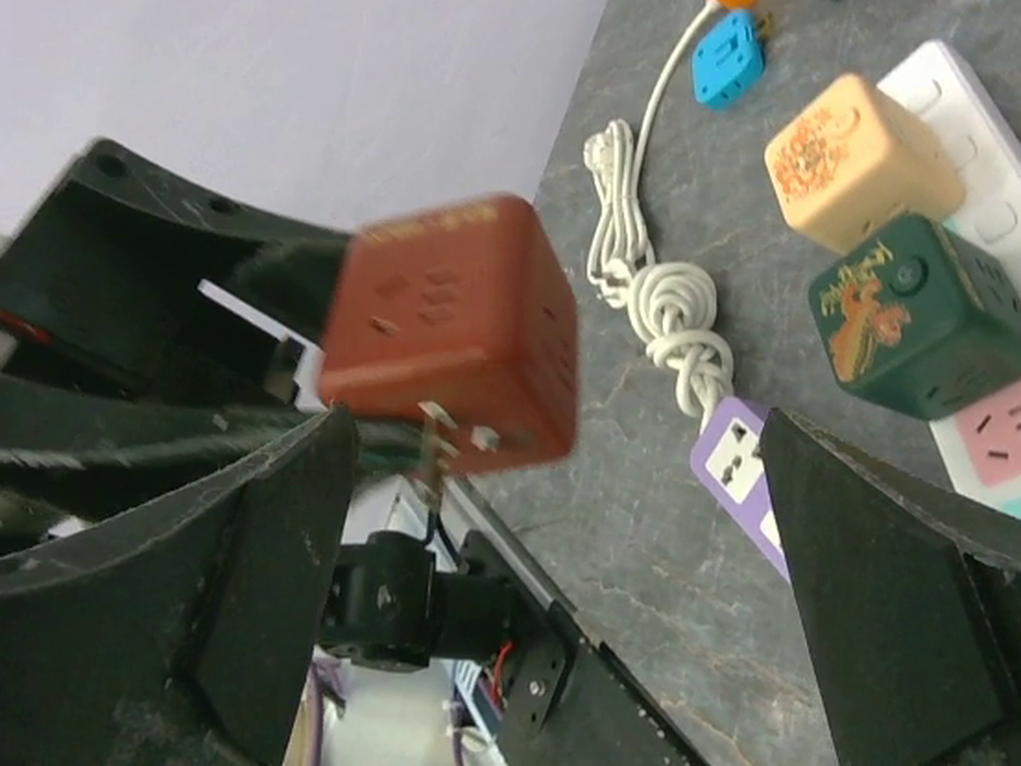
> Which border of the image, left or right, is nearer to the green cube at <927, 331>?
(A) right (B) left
A
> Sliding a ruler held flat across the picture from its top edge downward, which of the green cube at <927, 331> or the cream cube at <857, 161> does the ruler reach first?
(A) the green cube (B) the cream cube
B
